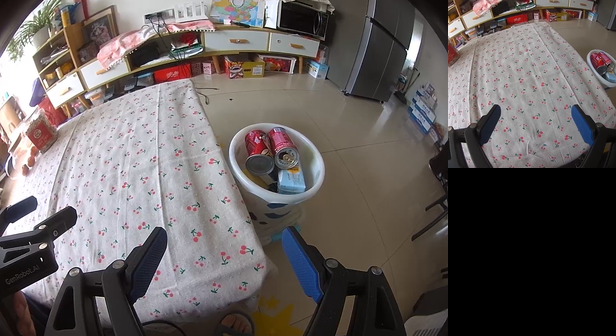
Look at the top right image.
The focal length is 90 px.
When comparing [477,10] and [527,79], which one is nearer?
[527,79]

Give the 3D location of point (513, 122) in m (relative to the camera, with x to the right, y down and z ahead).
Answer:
(-0.044, 0.093, 0.211)

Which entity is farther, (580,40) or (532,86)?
(580,40)

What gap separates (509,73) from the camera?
28.3 centimetres

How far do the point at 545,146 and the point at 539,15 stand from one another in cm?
138.0

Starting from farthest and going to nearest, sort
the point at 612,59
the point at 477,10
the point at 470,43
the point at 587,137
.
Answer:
1. the point at 477,10
2. the point at 470,43
3. the point at 612,59
4. the point at 587,137

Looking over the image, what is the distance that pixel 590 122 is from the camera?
0.072 meters

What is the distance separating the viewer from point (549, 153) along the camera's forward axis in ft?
0.546

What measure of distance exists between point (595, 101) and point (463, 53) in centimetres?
57.3

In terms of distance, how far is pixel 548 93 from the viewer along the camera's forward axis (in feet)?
0.789

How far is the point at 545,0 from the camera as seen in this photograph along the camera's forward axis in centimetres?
80.4

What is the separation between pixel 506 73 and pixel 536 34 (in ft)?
0.728

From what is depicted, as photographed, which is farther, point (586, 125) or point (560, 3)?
point (560, 3)

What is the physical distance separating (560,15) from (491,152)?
142.0 centimetres

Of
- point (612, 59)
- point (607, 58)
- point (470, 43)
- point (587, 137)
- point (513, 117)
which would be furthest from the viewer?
point (470, 43)

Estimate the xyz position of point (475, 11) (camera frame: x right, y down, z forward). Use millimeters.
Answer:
(-663, -810, 690)

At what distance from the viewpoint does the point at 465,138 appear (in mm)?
51

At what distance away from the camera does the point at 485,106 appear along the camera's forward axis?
9.28 inches

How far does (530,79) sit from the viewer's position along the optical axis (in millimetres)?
265

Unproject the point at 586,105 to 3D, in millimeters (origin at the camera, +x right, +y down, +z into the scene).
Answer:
(141, 56, 212)

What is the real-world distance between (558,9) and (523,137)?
1588 mm

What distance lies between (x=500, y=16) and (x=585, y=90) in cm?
119.3

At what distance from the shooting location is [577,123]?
89 millimetres
